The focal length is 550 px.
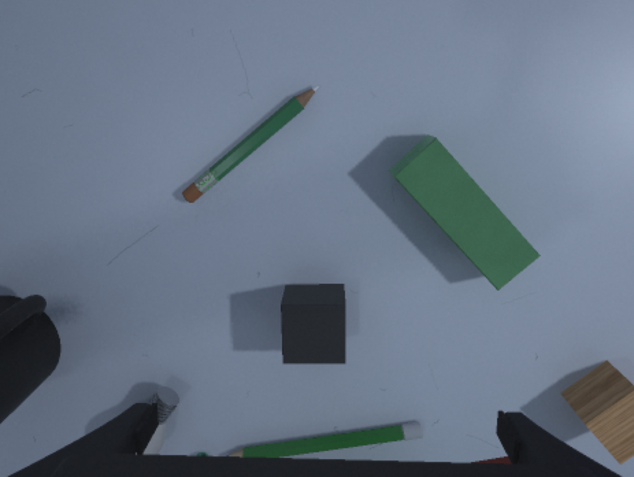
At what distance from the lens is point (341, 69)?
0.314m

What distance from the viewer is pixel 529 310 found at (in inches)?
13.65

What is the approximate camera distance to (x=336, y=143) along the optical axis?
0.324 metres

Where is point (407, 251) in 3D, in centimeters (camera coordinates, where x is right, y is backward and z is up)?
(5.6, -33.9, -0.8)

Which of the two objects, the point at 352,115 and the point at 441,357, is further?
the point at 441,357

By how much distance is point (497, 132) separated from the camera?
321mm

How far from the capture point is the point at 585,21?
0.306 metres

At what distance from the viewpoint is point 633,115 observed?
1.041 feet

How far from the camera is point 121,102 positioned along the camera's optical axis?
321 mm

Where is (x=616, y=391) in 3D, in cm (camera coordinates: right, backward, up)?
(17.8, -32.8, -9.1)

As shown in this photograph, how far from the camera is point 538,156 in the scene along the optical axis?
324 mm

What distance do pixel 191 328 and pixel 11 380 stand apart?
104 millimetres

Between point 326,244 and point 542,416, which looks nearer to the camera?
point 326,244

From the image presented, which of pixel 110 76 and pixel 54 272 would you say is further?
pixel 54 272

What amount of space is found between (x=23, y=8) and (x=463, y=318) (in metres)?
0.317

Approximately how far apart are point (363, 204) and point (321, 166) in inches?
1.36

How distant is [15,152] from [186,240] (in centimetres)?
11.4
